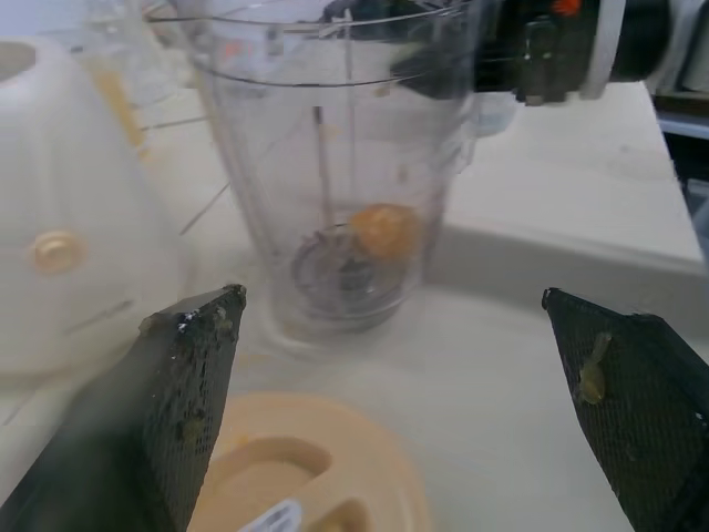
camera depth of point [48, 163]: 7in
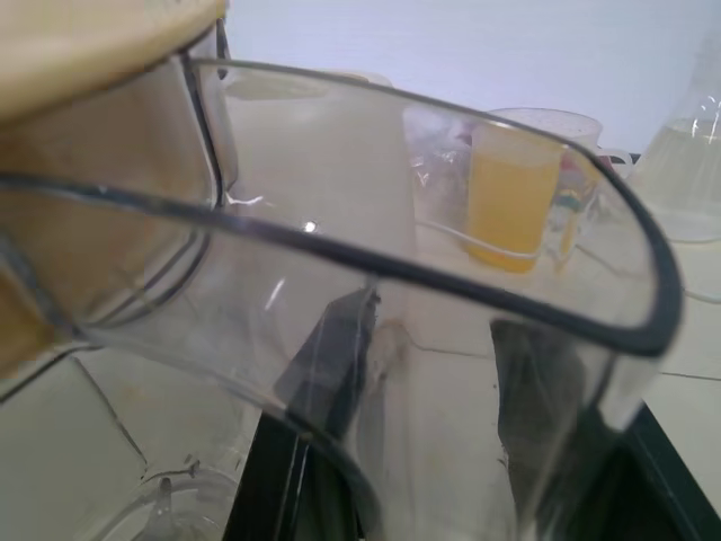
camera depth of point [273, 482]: 2in
